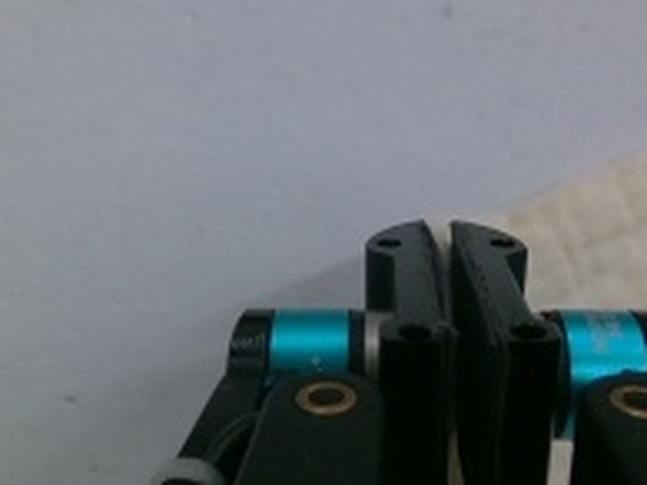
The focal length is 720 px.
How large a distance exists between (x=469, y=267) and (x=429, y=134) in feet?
0.187

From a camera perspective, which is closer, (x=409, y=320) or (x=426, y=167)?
(x=409, y=320)

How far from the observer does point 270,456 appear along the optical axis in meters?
0.061

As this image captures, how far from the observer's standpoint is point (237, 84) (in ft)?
0.470

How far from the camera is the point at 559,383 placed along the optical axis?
7.6 cm

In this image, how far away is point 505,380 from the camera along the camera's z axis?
0.245 feet

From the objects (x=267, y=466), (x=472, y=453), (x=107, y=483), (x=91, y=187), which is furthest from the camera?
(x=91, y=187)

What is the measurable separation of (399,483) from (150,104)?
0.294ft

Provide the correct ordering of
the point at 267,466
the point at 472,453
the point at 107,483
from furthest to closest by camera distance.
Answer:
1. the point at 107,483
2. the point at 472,453
3. the point at 267,466

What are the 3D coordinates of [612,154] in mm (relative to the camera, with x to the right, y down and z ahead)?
(60, -18, 145)

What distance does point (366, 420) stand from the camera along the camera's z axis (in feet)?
0.216

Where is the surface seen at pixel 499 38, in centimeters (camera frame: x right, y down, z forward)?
(3.9, -4.5, 15.8)

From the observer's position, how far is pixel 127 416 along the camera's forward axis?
0.356ft

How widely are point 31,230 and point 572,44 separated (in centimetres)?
11.9

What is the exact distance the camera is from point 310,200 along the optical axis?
131mm

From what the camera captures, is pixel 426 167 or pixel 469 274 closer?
pixel 469 274

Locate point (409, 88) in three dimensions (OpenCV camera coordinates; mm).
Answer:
(18, -32, 148)

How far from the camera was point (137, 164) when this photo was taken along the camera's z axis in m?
0.131

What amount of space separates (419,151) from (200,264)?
0.158ft

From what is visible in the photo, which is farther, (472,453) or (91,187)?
(91,187)

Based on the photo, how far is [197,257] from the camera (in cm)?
12.3
